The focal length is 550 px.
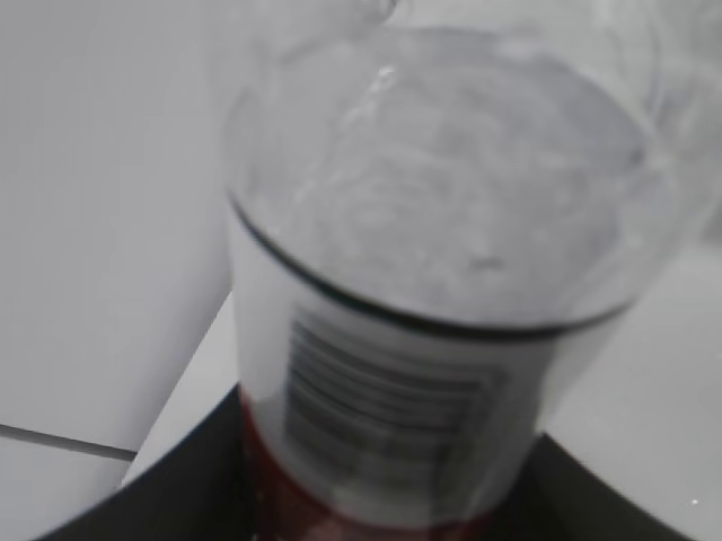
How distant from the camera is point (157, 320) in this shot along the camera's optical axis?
0.36 metres

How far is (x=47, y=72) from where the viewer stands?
0.28 meters

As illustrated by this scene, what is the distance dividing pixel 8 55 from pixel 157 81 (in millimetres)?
77

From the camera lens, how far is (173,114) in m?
0.34

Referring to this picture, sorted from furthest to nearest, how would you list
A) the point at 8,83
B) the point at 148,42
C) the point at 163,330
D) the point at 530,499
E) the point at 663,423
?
the point at 163,330 > the point at 148,42 > the point at 8,83 > the point at 663,423 > the point at 530,499

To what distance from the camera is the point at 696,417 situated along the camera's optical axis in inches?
7.90

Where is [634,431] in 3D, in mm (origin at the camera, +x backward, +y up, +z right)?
(-210, -67, 103)

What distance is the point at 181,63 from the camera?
0.34 m

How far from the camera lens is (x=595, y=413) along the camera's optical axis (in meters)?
0.22

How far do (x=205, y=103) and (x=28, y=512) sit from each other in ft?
0.87

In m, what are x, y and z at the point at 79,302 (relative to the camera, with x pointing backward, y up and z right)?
(-0.320, -0.029, -0.161)

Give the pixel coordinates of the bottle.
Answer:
(428, 293)

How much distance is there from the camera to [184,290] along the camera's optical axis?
1.212 feet

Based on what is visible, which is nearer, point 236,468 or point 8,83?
point 236,468

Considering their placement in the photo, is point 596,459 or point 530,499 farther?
point 596,459

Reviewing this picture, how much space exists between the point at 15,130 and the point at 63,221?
0.05 meters

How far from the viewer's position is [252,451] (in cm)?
8.5

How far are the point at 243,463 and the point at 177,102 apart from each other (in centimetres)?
30.0
